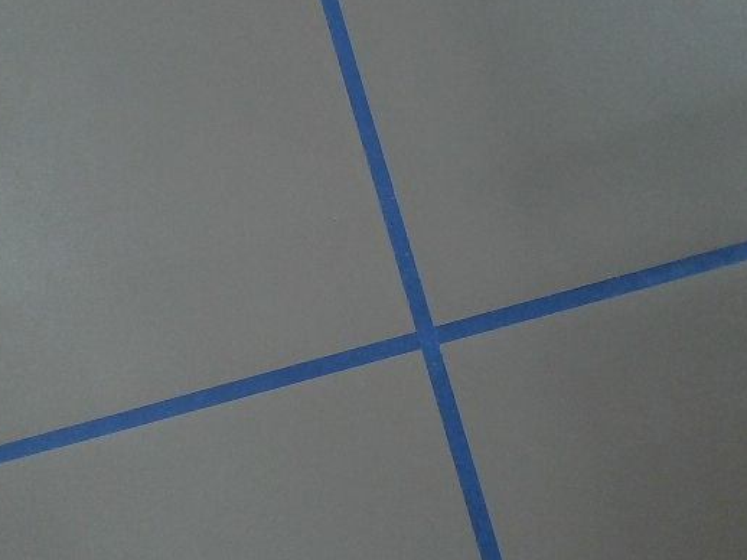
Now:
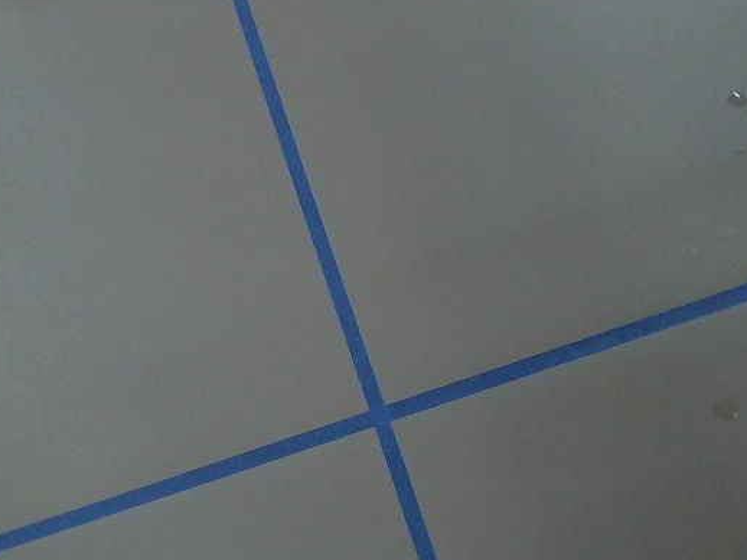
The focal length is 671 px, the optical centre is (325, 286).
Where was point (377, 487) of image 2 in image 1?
[420, 413]
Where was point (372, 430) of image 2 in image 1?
[418, 353]
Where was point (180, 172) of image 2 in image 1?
[217, 60]
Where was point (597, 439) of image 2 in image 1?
[666, 374]
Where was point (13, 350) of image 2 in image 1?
[25, 246]
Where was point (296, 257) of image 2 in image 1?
[343, 161]
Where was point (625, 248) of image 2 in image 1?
[710, 169]
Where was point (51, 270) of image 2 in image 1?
[69, 162]
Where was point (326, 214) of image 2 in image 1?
[379, 114]
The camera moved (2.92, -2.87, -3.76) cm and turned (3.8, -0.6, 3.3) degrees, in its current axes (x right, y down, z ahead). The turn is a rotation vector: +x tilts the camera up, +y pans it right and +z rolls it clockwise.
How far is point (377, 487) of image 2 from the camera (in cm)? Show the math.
In image 1: (420, 413)
Lens distortion: small
Corrected for the turn = (420, 413) rotated by (-3.8, 0.6, -3.3) degrees = (437, 454)
Parallax in x = 437 - 377 = 60 px
Pixels from centre = 437 - 325 = 112 px
Depth = (focal length * move right - pixels from centre * move ahead) / parallax = (671 * 2.92 - 112 * (-3.76)) / 60 = (1959.32 - (-421.12)) / 60 = 2380.44 / 60 = 39.7 cm
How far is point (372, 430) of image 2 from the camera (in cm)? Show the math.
In image 1: (418, 353)
Lens distortion: small
Corrected for the turn = (418, 353) rotated by (-3.8, 0.6, -3.3) degrees = (431, 393)
Parallax in x = 431 - 372 = 59 px
Pixels from centre = 431 - 325 = 106 px
Depth = (focal length * move right - pixels from centre * move ahead) / parallax = (671 * 2.92 - 106 * (-3.76)) / 59 = (1959.32 - (-398.56)) / 59 = 2357.88 / 59 = 40.0 cm
